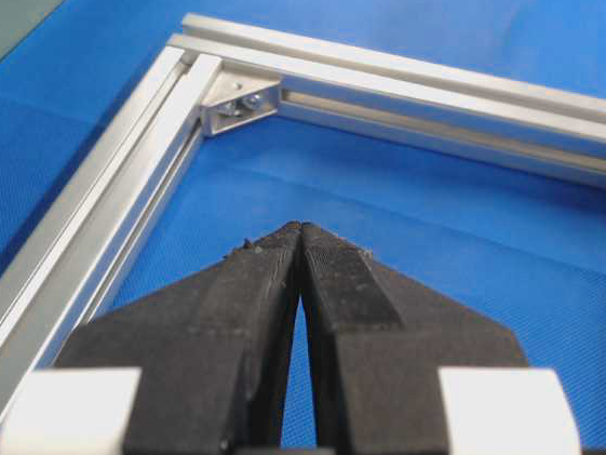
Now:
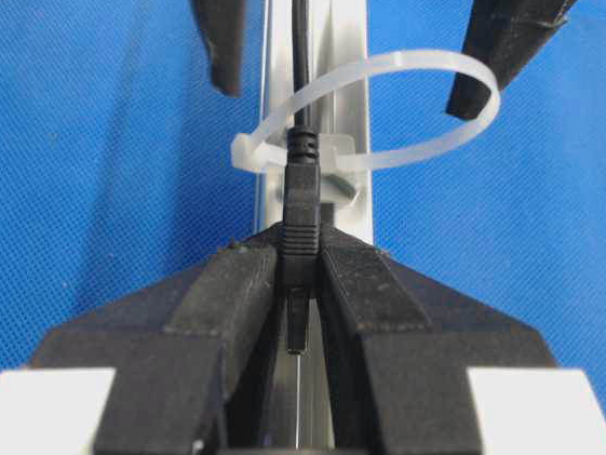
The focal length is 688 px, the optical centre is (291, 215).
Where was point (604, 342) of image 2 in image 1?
out of view
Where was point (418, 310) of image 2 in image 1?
on the gripper
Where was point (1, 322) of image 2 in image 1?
out of view
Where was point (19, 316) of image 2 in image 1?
out of view
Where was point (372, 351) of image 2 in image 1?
on the gripper
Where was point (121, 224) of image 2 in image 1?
out of view
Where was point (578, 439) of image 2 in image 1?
on the gripper
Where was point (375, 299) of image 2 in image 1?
on the gripper
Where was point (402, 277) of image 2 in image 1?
on the gripper
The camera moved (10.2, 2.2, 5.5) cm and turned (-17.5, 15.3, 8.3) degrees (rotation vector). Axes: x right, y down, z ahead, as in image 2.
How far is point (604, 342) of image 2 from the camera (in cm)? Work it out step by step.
In image 1: out of view, so can't triangulate
Depth by eye ≈ 20.3 cm
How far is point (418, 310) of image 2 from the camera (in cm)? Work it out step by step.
In image 1: it moves with the camera, so can't triangulate
Depth by eye ≈ 8.2 cm
